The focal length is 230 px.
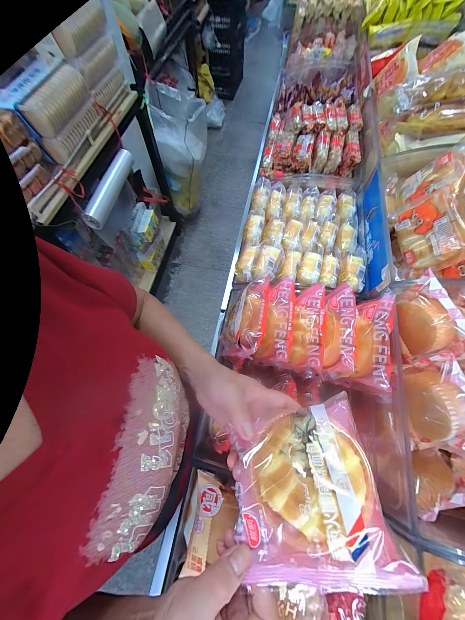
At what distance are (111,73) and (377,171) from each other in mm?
961

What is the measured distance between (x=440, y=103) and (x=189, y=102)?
1.246 metres

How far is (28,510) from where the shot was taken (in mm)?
163

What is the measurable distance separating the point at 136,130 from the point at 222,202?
0.847 meters

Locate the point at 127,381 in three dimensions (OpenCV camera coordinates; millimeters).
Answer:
(-108, 74, 236)

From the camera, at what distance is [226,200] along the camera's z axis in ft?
5.942

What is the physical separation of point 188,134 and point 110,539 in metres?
1.527

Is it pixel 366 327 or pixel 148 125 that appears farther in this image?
pixel 148 125

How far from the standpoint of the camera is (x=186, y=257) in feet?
5.242

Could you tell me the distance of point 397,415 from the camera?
0.981ft

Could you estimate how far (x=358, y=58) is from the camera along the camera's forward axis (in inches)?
29.04

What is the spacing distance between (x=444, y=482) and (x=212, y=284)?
1343 mm

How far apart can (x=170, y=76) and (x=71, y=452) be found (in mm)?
2505

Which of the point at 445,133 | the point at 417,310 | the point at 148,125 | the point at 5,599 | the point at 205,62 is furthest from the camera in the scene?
the point at 205,62

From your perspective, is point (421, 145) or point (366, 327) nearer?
point (366, 327)

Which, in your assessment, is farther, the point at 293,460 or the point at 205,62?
the point at 205,62

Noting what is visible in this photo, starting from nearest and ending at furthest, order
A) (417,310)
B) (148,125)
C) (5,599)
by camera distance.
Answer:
(5,599), (417,310), (148,125)

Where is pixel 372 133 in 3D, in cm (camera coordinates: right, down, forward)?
(34.4, -43.4, 56.4)

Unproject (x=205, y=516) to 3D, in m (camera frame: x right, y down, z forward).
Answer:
(-0.037, 0.282, 0.314)

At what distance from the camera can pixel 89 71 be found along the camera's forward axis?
0.715 meters

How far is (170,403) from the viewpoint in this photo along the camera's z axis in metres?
0.267

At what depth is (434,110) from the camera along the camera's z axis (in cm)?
41.1

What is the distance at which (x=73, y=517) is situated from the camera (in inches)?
7.17
